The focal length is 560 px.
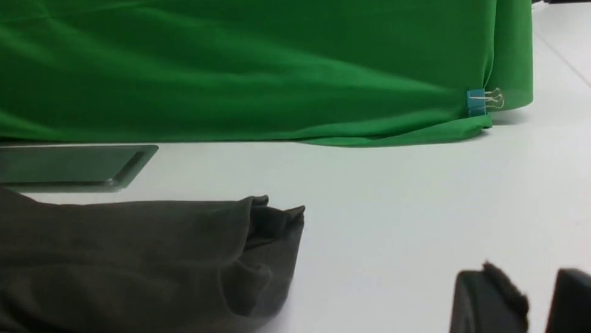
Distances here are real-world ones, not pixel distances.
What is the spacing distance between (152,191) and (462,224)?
11.36 inches

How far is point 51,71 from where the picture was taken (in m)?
0.655

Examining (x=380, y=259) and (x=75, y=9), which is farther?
(x=75, y=9)

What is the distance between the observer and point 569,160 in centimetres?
56.0

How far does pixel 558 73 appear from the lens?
780 millimetres

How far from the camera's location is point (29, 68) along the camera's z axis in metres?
0.657

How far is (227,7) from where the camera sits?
593 mm

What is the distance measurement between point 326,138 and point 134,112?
0.232 m

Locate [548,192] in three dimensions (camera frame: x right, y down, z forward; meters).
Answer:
(0.231, 0.024, 0.509)

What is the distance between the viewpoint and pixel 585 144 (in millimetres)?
588

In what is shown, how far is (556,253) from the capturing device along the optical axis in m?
0.428

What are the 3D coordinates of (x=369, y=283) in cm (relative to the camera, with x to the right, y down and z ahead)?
(5.4, 8.5, 40.7)

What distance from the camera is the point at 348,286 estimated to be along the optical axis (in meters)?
0.405

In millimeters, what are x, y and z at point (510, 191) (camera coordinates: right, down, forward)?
(197, 23, 511)

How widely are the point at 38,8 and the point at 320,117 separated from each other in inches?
13.18

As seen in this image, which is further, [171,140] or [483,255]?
[171,140]

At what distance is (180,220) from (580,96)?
529 mm

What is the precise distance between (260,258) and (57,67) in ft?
1.276

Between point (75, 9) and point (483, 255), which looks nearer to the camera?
point (483, 255)

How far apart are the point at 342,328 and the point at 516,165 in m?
0.285

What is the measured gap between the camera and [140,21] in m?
0.613
